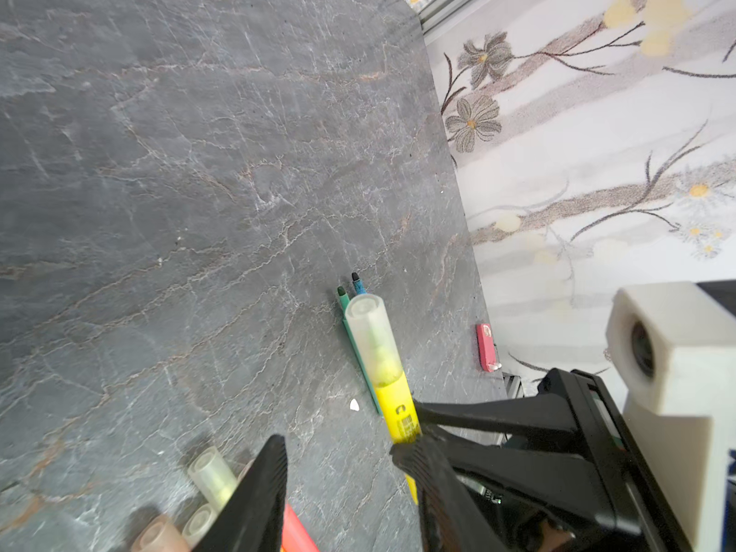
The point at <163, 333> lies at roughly 0.15 m from the camera.
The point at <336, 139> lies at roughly 0.30 m from the camera.
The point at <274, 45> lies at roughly 0.25 m from the camera.
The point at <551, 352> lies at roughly 0.66 m from the camera.
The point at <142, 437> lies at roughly 0.14 m from the camera.
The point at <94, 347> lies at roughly 0.13 m from the camera.
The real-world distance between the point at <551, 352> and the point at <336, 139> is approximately 0.61 m.
